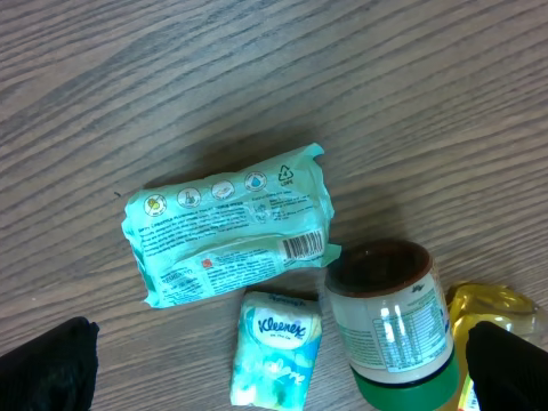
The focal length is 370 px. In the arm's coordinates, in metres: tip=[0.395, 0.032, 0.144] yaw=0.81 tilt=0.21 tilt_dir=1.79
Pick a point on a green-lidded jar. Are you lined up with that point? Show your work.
Green-lidded jar: at (381, 283)
Where the gripper would land: (267, 208)
Offset right in the picture ≈ 0.060 m
Offset up in the picture ≈ -0.035 m
Picture right, in the arm's axes = (cos(yaw), sin(yaw)) = (cos(0.81), sin(0.81)) = (0.689, 0.724)
Picture up, in the arm's axes = (-sin(yaw), cos(yaw)) = (-0.724, 0.689)
Move = offset right * picture right + offset up * picture up = 0.060 * (0.689, 0.724) + (-0.035) * (-0.724, 0.689) = (0.067, 0.019) m
Target = tip + move = (0.395, 0.032) + (0.067, 0.019) = (0.462, 0.051) m
Length of the move = sqrt(0.067^2 + 0.019^2) = 0.070 m
Lined up (within 0.02 m)? 0.070 >= 0.02, so no
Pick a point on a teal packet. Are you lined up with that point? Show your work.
Teal packet: at (227, 228)
Where the gripper would land: (267, 208)
Offset right in the picture ≈ -0.024 m
Offset up in the picture ≈ -0.011 m
Picture right, in the arm's axes = (cos(yaw), sin(yaw)) = (cos(0.81), sin(0.81)) = (0.689, 0.724)
Picture up, in the arm's axes = (-sin(yaw), cos(yaw)) = (-0.724, 0.689)
Move = offset right * picture right + offset up * picture up = -0.024 * (0.689, 0.724) + (-0.011) * (-0.724, 0.689) = (-0.009, -0.025) m
Target = tip + move = (0.395, 0.032) + (-0.009, -0.025) = (0.386, 0.007) m
Length of the move = sqrt((-0.009)^2 + (-0.025)^2) = 0.027 m
Lined up (within 0.02 m)? 0.027 >= 0.02, so no
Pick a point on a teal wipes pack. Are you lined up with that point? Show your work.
Teal wipes pack: at (280, 327)
Where the gripper would land: (267, 208)
Offset right in the picture ≈ 0.007 m
Offset up in the picture ≈ -0.075 m
Picture right, in the arm's axes = (cos(yaw), sin(yaw)) = (cos(0.81), sin(0.81)) = (0.689, 0.724)
Picture up, in the arm's axes = (-sin(yaw), cos(yaw)) = (-0.724, 0.689)
Move = offset right * picture right + offset up * picture up = 0.007 * (0.689, 0.724) + (-0.075) * (-0.724, 0.689) = (0.059, -0.047) m
Target = tip + move = (0.395, 0.032) + (0.059, -0.047) = (0.454, -0.015) m
Length of the move = sqrt(0.059^2 + (-0.047)^2) = 0.075 m
Lined up (within 0.02 m)? 0.075 >= 0.02, so no
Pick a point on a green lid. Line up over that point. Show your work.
Green lid: at (417, 393)
Where the gripper would land: (267, 208)
Offset right in the picture ≈ 0.080 m
Offset up in the picture ≈ -0.097 m
Picture right, in the arm's axes = (cos(yaw), sin(yaw)) = (cos(0.81), sin(0.81)) = (0.689, 0.724)
Picture up, in the arm's axes = (-sin(yaw), cos(yaw)) = (-0.724, 0.689)
Move = offset right * picture right + offset up * picture up = 0.080 * (0.689, 0.724) + (-0.097) * (-0.724, 0.689) = (0.125, -0.009) m
Target = tip + move = (0.395, 0.032) + (0.125, -0.009) = (0.520, 0.023) m
Length of the move = sqrt(0.125^2 + (-0.009)^2) = 0.125 m
Lined up to begin with (within 0.02 m)? 0.125 >= 0.02, so no
